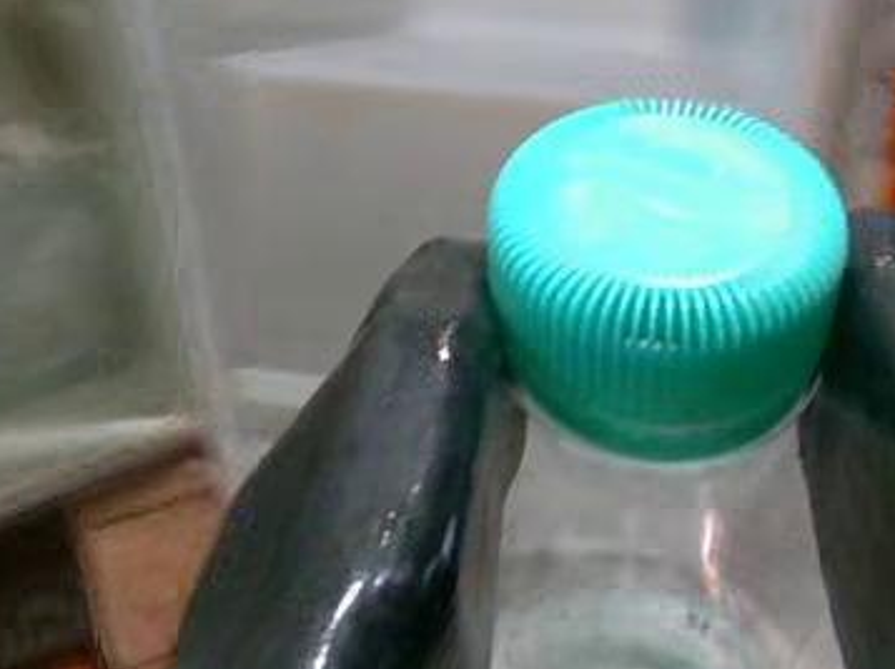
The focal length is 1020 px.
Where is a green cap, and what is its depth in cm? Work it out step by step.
Position in the image: (665, 234)
Endpoints: (490, 280), (838, 280)
Span in pixels = 838 - 490 = 348 px
Real span: about 2.8 cm
Distance = focal length * real span / span in pixels = 1020 * 2.8 / 348 = 8.2 cm
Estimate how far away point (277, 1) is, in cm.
58.1
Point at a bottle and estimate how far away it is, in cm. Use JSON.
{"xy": [705, 301], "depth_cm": 7.7}
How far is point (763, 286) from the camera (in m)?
0.078
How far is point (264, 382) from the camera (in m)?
0.683
